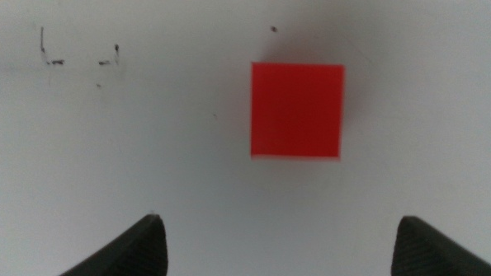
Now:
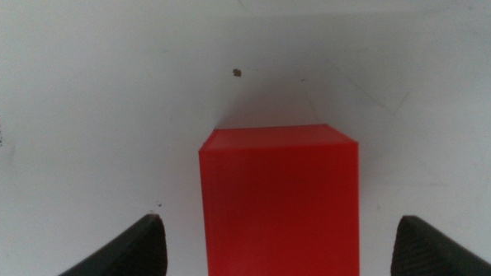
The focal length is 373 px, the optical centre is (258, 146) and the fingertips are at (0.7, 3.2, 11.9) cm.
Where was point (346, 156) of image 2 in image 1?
[338, 78]
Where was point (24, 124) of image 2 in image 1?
[134, 52]
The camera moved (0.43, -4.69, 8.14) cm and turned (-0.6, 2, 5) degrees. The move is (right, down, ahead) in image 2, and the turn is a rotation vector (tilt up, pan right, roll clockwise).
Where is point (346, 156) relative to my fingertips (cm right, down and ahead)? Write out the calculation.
Same point in image 1: (338, 78)
Lens distortion: small
Corrected for the turn = (338, 78) rotated by (0.6, -2, -5) degrees = (318, 68)
Parallax in y = 68 − 156 = -88 px
Pixels from centre = 68 − 146 = -78 px
Depth = (focal length × move down − pixels from centre × move ahead) ÷ parallax = (373 × (-4.69) − (-78) × 8.14) ÷ (-88) = (-1749.37 − (-634.92)) ÷ (-88) = -1114.45 ÷ (-88) = 12.7 cm
Right of the camera = (x − centre x) × depth ÷ focal length = (346 − 258) × 12.7 ÷ 373 = 3.0 cm
Down from the camera = (y − centre y) × depth ÷ focal length = (156 − 146) × 12.7 ÷ 373 = 0.3 cm
Offset = (right, down, depth) − fingertips = (3.0, 0.3, 12.7) − (0.7, 3.2, 11.9) = (2.3, -2.9, 0.8) cm
If I closed now, would that point be between the fingertips? no
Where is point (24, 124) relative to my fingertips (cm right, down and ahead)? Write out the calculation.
Same point in image 1: (134, 52)
Lens distortion: small
Corrected for the turn = (134, 52) rotated by (0.6, -2, -5) degrees = (111, 59)
Parallax in x = 111 − 24 = 87 px
Pixels from centre = 111 − 258 = -147 px
Depth = (focal length × move right − pixels from centre × move ahead) ÷ parallax = (373 × 0.43 − (-147) × 8.14) ÷ 87 = (160.39 − (-1196.58)) ÷ 87 = 1356.97 ÷ 87 = 15.6 cm
Right of the camera = (x − centre x) × depth ÷ focal length = (24 − 258) × 15.6 ÷ 373 = -9.8 cm
Down from the camera = (y − centre y) × depth ÷ focal length = (124 − 146) × 15.6 ÷ 373 = -0.9 cm
Offset = (right, down, depth) − fingertips = (-9.8, -0.9, 15.6) − (0.7, 3.2, 11.9) = (-10.5, -4.1, 3.7) cm
If I closed now, would that point be between the fingertips? no
